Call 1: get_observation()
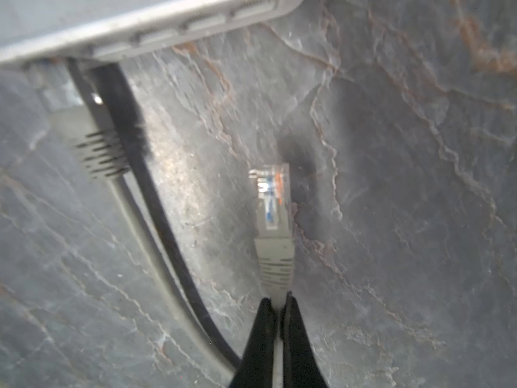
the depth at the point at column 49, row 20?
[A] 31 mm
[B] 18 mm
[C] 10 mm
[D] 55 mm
[D] 55 mm
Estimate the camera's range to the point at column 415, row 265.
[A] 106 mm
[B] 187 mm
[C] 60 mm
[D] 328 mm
[A] 106 mm
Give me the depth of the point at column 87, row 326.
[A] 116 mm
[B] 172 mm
[A] 116 mm
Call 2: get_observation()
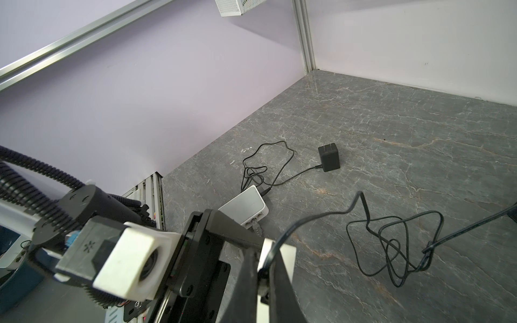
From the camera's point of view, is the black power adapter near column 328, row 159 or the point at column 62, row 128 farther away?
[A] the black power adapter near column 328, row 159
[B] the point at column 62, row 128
[B] the point at column 62, row 128
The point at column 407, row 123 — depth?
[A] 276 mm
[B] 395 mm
[B] 395 mm
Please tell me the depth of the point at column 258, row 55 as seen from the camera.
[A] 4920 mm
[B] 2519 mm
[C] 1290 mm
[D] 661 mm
[D] 661 mm
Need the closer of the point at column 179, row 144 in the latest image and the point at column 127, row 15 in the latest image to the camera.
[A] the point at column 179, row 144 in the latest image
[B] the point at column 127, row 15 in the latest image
[B] the point at column 127, row 15 in the latest image
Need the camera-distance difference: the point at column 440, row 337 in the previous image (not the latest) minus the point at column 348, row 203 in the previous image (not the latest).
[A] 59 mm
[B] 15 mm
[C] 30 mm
[C] 30 mm
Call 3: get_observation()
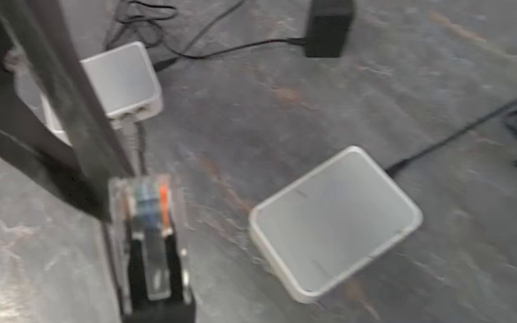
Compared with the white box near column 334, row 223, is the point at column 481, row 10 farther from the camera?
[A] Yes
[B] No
[A] Yes
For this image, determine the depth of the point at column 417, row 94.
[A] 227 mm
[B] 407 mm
[B] 407 mm
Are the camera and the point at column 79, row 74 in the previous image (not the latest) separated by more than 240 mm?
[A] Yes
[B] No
[A] Yes
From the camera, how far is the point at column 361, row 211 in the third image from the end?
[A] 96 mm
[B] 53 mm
[A] 96 mm
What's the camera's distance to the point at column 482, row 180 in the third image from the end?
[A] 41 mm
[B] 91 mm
[B] 91 mm
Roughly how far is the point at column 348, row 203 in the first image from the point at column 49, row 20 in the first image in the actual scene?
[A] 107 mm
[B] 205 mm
[A] 107 mm
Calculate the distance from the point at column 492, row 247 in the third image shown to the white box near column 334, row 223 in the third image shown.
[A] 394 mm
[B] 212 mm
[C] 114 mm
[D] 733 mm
[C] 114 mm
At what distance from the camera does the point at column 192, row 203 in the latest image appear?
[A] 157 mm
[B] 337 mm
[B] 337 mm
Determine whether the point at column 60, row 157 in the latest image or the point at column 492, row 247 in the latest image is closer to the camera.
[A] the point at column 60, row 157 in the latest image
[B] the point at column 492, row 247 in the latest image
[A] the point at column 60, row 157 in the latest image
